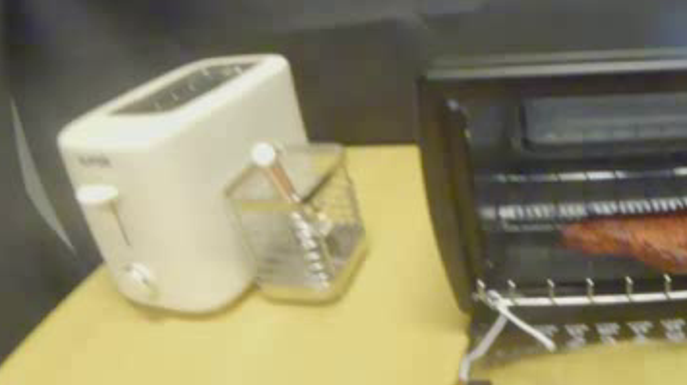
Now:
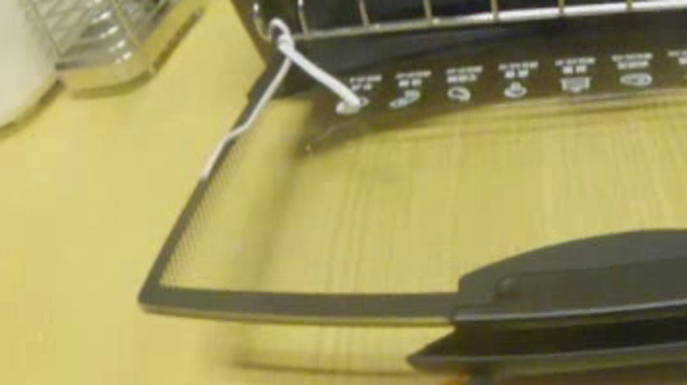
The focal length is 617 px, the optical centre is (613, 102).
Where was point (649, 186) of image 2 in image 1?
out of view
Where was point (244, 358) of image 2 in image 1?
out of view
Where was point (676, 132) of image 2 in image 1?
out of view
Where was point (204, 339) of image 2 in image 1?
out of view
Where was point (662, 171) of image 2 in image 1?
out of view
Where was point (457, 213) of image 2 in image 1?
out of view
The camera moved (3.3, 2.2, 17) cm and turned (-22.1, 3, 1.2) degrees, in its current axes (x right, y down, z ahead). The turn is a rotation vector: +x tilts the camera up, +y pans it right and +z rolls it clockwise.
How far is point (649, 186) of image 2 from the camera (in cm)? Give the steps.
Same point in image 1: out of view, so can't triangulate
Depth ~ 22.4 cm
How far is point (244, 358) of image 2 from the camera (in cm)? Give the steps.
Same point in image 1: out of view, so can't triangulate
Depth ~ 16.5 cm
